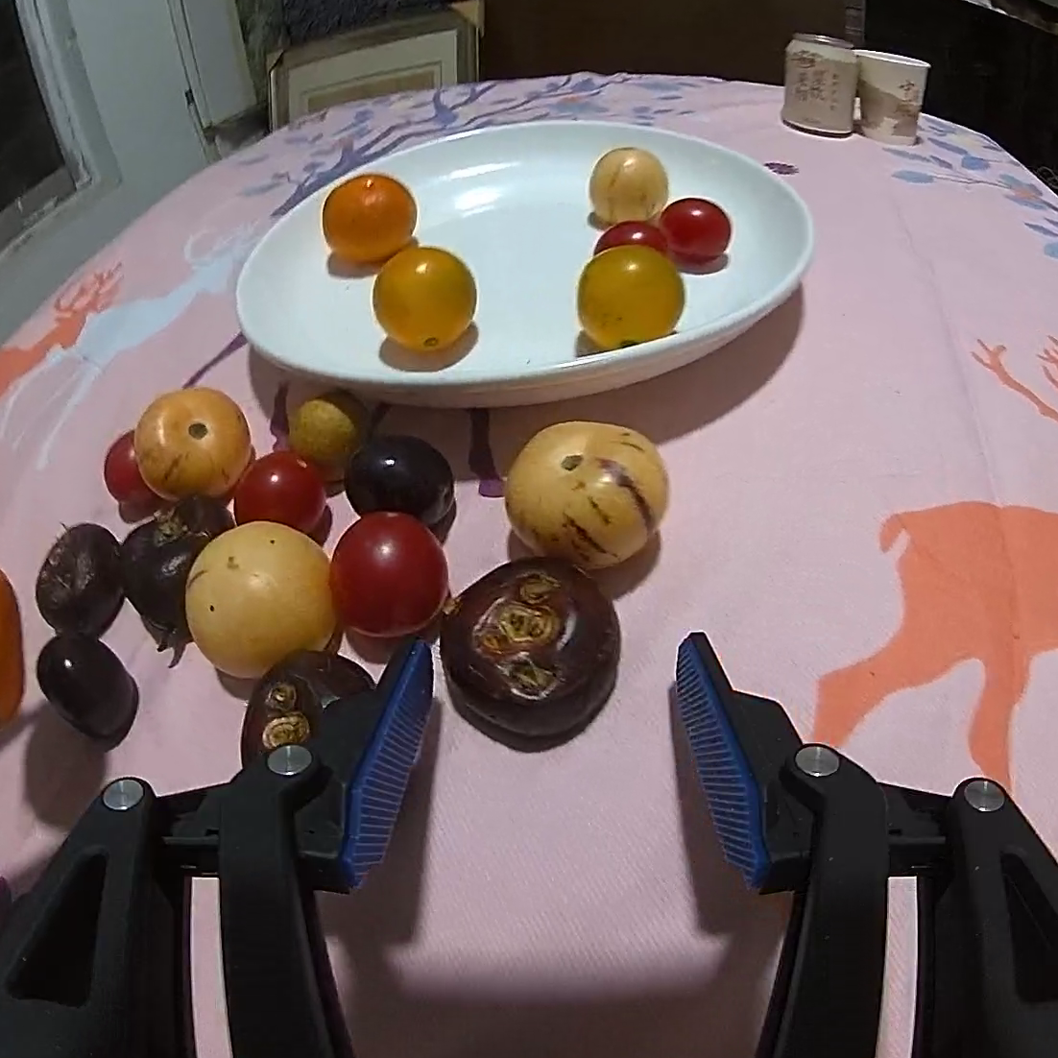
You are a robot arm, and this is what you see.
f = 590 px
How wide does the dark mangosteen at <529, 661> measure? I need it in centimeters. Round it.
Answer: Approx. 4 centimeters.
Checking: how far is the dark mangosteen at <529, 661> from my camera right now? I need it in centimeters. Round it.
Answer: Approx. 12 centimeters.
